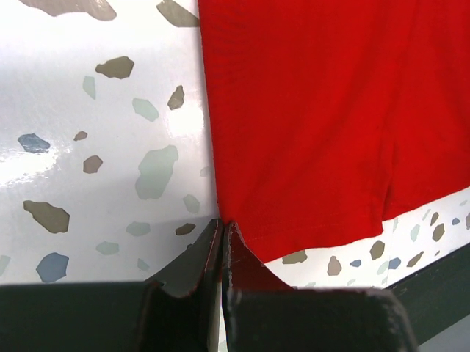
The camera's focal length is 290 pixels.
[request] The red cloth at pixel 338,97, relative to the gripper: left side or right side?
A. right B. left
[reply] A
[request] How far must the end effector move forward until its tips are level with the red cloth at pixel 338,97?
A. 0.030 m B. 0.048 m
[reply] B
